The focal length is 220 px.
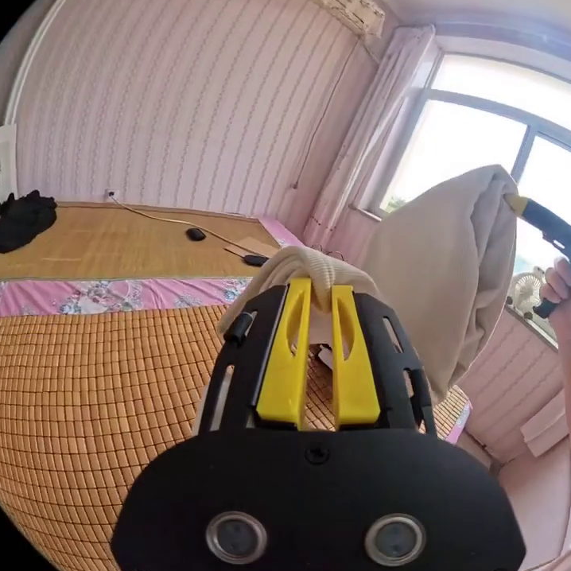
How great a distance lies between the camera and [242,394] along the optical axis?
0.224 ft

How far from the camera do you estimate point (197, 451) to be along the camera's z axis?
50mm

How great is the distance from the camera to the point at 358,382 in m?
0.068

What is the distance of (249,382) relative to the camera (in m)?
0.072

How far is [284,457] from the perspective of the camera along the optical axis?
0.047 meters

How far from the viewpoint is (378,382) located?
0.066m

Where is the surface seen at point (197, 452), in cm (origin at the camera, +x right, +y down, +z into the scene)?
(-2.6, 4.5, 4.9)

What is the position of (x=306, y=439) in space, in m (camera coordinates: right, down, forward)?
(0.004, 0.040, 0.050)

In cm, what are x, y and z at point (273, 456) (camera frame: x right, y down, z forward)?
(-0.5, 4.3, 4.7)

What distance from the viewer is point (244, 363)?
7.7 centimetres

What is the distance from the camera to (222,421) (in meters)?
0.062

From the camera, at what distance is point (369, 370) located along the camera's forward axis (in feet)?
0.232
